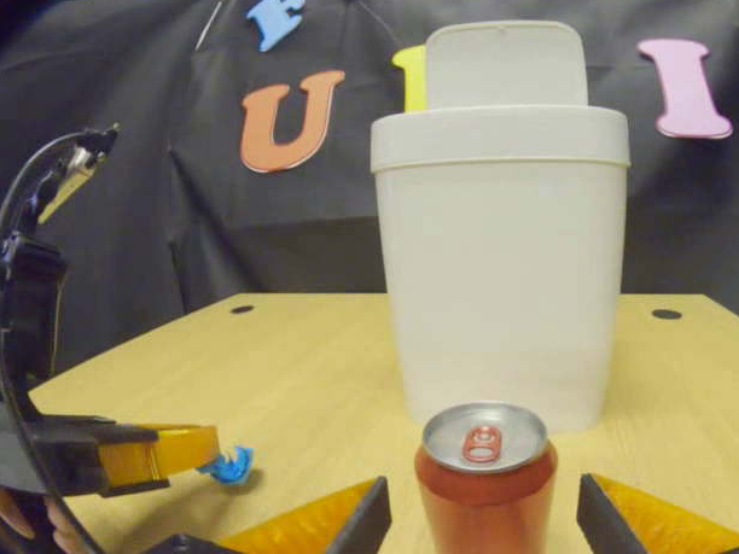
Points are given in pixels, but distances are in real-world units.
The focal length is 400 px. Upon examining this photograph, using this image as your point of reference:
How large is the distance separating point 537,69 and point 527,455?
0.459 meters

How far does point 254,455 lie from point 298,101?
94.2cm

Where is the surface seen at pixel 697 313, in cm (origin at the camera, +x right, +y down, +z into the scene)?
(54.5, 5.7, 47.3)

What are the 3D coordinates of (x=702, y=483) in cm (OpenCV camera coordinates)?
(22.2, 16.6, 15.5)

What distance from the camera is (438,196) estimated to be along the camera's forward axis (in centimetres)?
27.0

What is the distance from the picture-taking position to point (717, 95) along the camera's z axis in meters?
0.458

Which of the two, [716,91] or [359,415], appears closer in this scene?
[359,415]

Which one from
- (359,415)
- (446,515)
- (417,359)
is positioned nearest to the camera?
(446,515)

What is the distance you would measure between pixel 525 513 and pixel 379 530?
0.203 ft

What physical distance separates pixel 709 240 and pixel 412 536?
781 mm

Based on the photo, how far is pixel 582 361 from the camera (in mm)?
257

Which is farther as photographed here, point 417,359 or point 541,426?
point 417,359

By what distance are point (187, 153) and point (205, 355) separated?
2.618ft

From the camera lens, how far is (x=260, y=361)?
0.547m

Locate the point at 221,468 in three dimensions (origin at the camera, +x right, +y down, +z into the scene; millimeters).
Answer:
(-124, 153, 242)

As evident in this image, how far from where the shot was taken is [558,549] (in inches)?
5.92

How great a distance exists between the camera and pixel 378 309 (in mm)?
745

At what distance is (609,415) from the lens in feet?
0.911

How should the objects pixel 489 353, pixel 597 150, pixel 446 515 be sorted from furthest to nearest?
pixel 489 353, pixel 597 150, pixel 446 515

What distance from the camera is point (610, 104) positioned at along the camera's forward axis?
0.596 metres

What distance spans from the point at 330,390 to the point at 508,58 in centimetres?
49.8

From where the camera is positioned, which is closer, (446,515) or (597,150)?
(446,515)

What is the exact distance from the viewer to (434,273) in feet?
0.944
